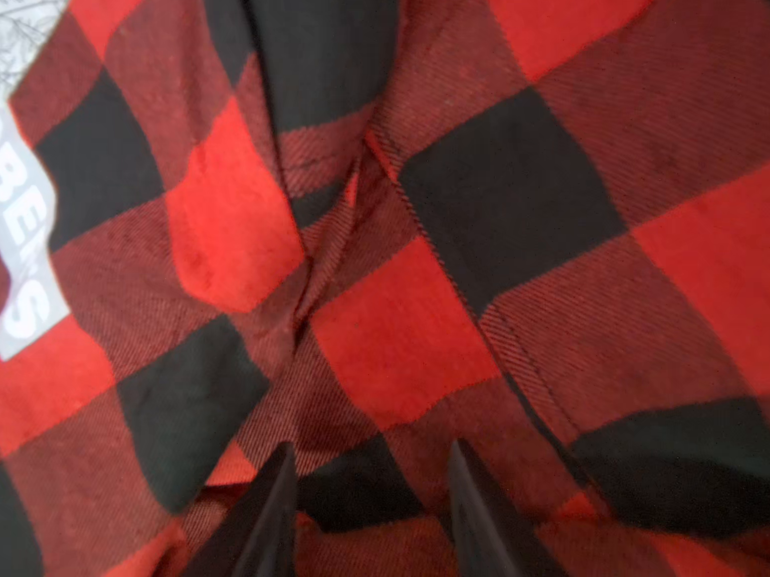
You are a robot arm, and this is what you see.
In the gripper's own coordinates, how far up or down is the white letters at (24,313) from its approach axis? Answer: 25 mm up
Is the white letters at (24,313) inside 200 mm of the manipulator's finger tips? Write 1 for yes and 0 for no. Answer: 1
